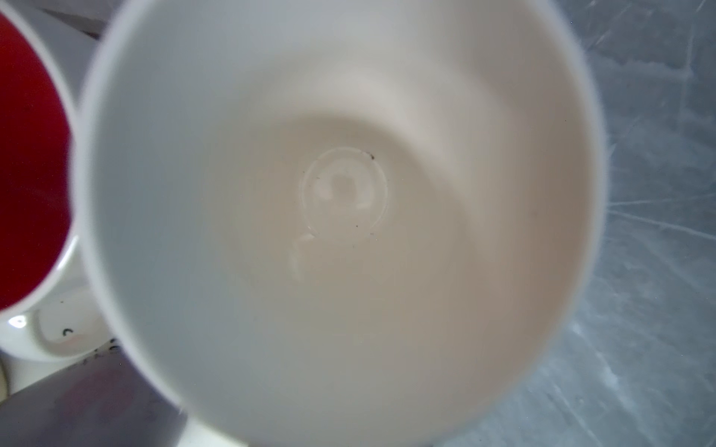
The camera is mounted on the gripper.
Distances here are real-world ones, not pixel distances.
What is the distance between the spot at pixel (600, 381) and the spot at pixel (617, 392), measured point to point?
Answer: 0.013 metres.
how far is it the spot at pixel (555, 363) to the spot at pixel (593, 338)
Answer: 0.027 metres.
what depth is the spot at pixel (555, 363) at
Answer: 0.155 metres.
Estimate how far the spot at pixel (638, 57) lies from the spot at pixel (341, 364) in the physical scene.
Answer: 0.208 metres.
